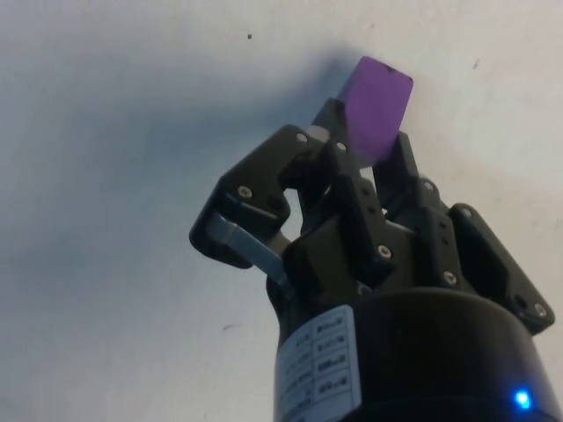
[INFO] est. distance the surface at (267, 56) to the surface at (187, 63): 4.0 centimetres
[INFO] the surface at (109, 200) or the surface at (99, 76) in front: the surface at (99, 76)
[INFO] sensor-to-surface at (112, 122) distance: 28.9 centimetres
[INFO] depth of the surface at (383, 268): 14.3 centimetres
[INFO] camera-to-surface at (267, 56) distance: 26.6 centimetres
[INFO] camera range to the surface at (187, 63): 26.8 centimetres
